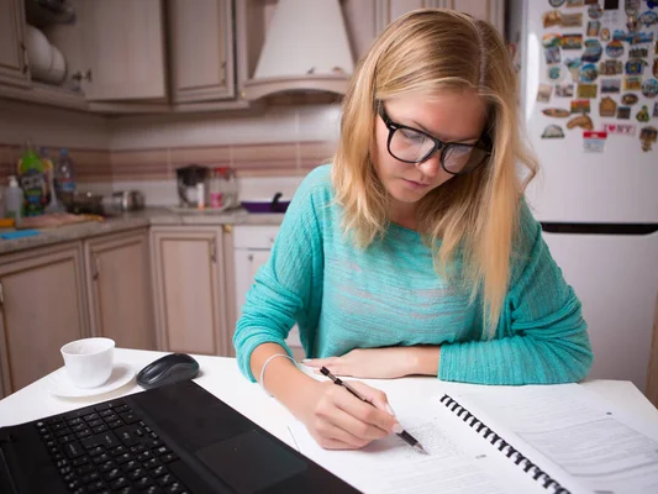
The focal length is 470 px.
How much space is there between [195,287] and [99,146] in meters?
1.23

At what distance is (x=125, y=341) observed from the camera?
231cm

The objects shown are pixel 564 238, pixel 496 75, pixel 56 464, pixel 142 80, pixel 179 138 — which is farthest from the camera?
pixel 179 138

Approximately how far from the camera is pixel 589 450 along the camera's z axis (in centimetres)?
54

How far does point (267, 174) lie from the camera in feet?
9.55

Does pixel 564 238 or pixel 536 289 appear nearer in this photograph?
pixel 536 289

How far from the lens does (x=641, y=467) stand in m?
0.51

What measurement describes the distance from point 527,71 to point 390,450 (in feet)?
6.35

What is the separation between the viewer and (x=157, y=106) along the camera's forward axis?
263cm

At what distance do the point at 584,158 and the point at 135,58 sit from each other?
7.35 ft

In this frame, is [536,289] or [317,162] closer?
[536,289]

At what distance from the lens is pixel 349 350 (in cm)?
94

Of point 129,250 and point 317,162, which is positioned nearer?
point 129,250

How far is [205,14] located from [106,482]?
2.55m

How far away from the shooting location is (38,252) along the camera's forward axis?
173cm

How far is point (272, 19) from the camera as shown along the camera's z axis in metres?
2.68

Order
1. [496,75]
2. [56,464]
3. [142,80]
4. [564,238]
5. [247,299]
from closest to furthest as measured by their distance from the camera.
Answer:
[56,464]
[496,75]
[247,299]
[564,238]
[142,80]

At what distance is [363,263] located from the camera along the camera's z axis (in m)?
0.92

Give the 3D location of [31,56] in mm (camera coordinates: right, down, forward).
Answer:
(-1405, -900, 2173)

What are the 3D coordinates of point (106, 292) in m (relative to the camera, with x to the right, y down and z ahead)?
(-1.04, 0.21, 2.16)

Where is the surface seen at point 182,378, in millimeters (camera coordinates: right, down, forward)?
(-230, 206, 728)

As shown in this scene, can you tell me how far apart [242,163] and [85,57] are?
40.4 inches

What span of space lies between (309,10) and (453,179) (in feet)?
6.27
